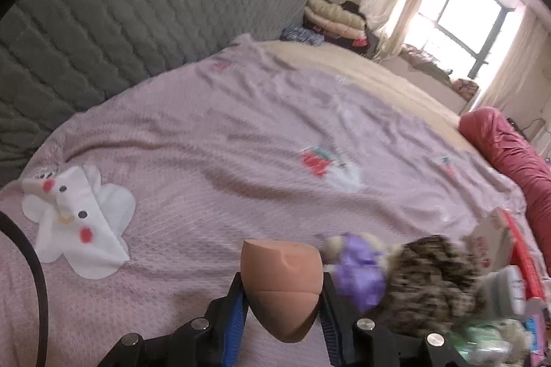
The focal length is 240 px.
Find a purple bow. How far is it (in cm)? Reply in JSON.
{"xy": [354, 269], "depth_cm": 16.2}
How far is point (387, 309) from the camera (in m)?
0.15
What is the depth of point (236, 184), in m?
0.22
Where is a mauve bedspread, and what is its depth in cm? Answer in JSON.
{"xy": [217, 146], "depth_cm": 25.3}
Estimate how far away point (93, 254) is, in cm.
12.6
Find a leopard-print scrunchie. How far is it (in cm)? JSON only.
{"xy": [428, 286], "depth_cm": 14.2}
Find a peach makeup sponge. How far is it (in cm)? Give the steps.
Location: (281, 288)
Endpoints: (244, 289), (320, 294)
Span in pixels = sqrt((320 - 244)^2 + (294 - 289)^2) = 76 px
Real span ≈ 3.4 cm
Depth = focal length * real span / span in pixels = 240 * 3.4 / 76 = 10.7 cm
